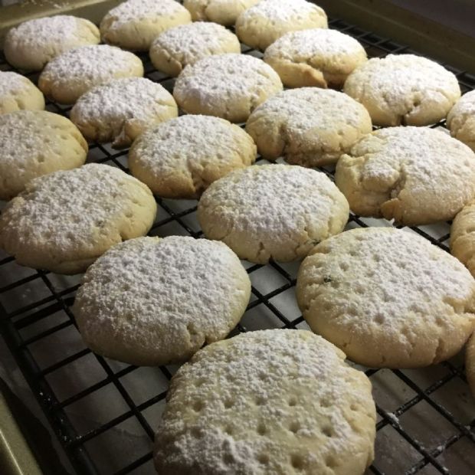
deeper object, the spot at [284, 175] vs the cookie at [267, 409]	spot at [284, 175]
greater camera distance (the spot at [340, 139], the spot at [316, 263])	spot at [340, 139]
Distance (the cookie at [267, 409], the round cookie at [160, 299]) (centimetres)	5.9
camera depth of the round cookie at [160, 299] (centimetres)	30.1
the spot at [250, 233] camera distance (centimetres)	33.4
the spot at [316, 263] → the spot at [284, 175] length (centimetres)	5.0
